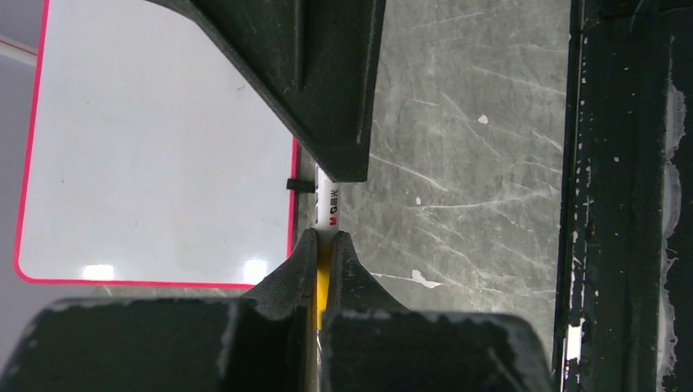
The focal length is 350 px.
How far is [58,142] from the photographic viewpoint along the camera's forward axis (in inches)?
15.40

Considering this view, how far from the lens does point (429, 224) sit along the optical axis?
0.374m

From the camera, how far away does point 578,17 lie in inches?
13.00

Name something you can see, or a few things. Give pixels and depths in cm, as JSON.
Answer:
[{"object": "white marker", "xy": [329, 208], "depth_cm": 13.9}]

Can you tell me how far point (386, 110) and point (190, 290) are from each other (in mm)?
377

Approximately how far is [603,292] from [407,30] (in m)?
0.332

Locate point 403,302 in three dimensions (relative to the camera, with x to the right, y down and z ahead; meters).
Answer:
(0.062, 0.112, 0.377)

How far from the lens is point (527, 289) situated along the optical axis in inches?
12.89

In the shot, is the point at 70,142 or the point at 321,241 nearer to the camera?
the point at 321,241

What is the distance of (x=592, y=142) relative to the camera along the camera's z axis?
31.5 centimetres

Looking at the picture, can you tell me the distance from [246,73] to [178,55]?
374 mm

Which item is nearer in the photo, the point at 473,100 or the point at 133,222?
the point at 473,100

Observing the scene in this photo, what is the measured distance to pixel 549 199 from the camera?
1.073 feet

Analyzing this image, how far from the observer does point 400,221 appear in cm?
38.8

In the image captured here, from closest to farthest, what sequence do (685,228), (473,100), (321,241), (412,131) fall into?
(321,241) < (685,228) < (473,100) < (412,131)

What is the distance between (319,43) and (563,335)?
33.3 cm

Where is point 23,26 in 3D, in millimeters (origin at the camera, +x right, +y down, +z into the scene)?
(-474, -253, 515)

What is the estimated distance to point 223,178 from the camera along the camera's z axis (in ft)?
1.347
